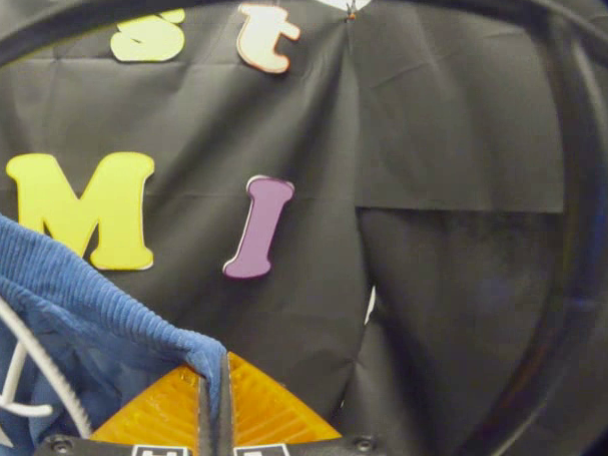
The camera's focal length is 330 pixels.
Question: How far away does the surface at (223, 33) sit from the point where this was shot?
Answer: 71.5 cm

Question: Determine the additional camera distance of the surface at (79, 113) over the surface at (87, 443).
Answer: 50.6 cm

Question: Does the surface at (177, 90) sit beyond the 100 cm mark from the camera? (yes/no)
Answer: no

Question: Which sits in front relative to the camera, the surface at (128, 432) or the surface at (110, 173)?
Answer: the surface at (128, 432)

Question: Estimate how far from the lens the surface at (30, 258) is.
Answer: 11.0 cm

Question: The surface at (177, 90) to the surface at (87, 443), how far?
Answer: 80.4 cm

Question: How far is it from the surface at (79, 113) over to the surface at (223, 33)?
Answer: 46.6 cm

